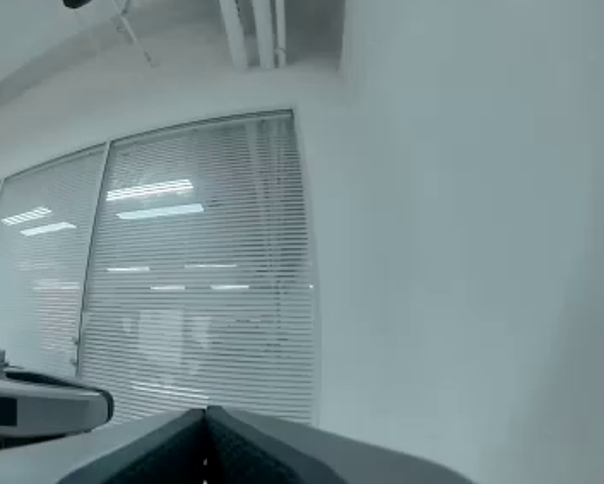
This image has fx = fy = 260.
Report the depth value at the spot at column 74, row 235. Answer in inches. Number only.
43.3

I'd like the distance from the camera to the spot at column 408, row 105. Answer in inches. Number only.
33.7

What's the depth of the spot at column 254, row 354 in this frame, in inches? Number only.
38.7

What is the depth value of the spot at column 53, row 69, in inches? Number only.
63.3

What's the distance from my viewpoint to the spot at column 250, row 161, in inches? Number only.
51.2

